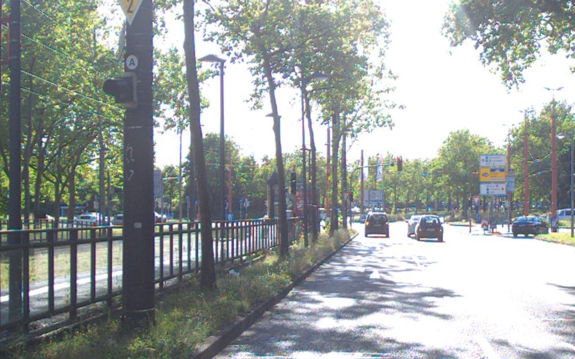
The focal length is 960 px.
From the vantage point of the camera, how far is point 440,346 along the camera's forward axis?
36.8 ft

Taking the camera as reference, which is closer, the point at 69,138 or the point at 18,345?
the point at 18,345

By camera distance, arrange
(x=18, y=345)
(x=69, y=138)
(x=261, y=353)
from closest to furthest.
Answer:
(x=18, y=345) → (x=261, y=353) → (x=69, y=138)

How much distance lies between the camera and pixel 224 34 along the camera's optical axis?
2573cm

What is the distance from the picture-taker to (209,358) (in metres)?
9.80

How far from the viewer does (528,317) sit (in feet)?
46.9

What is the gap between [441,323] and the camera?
13659mm

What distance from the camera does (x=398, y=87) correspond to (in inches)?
2093

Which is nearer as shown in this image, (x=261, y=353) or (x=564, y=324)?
(x=261, y=353)

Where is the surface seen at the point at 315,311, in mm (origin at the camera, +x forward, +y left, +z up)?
(15313, -442, -2005)

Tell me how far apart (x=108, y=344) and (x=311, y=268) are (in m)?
14.6

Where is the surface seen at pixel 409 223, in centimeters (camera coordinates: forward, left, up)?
(6602, -844, -291)

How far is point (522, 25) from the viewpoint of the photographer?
111ft

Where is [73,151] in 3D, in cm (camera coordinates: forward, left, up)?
(8238, 1754, 219)

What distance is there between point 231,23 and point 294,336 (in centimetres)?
1897

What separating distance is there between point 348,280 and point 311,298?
514 cm

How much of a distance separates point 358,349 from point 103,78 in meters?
46.2

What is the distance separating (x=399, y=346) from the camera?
36.8 feet

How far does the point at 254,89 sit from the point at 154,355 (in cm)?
2884

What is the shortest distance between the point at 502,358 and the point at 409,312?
4988mm

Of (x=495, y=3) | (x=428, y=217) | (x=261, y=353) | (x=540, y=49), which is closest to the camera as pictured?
(x=261, y=353)

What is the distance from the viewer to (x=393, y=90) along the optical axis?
53.3m

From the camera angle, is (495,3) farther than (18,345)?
Yes
